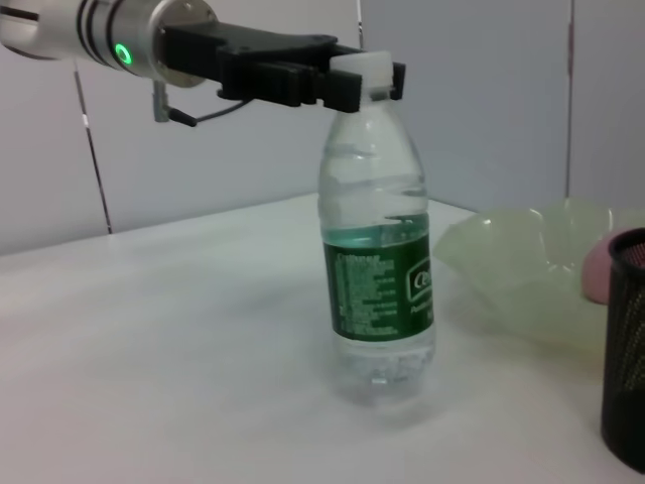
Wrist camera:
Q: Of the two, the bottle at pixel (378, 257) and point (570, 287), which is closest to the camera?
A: bottle at pixel (378, 257)
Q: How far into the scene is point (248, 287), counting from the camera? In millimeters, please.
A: 580
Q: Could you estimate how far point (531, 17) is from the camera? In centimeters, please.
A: 60.8
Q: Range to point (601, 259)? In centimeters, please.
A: 46.2
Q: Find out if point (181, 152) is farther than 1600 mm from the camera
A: No.
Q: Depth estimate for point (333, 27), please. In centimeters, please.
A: 88.3
